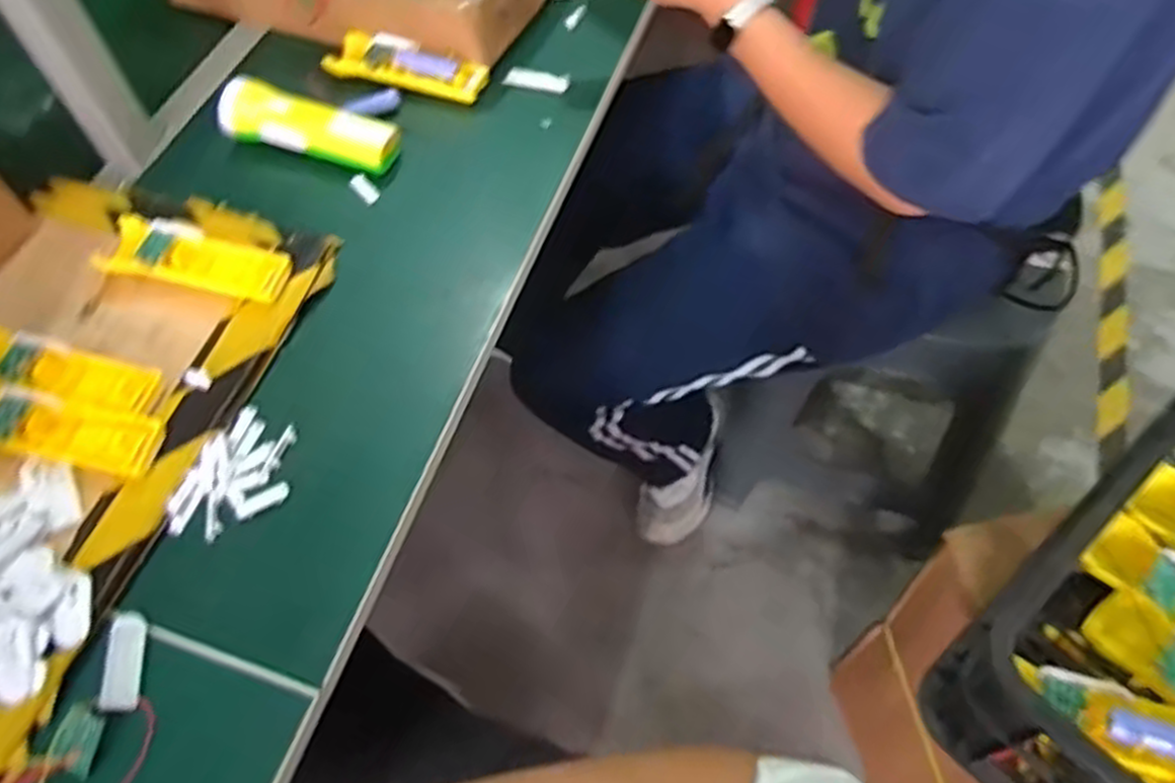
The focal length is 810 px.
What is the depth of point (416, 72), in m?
0.794
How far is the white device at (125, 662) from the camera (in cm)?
51.3
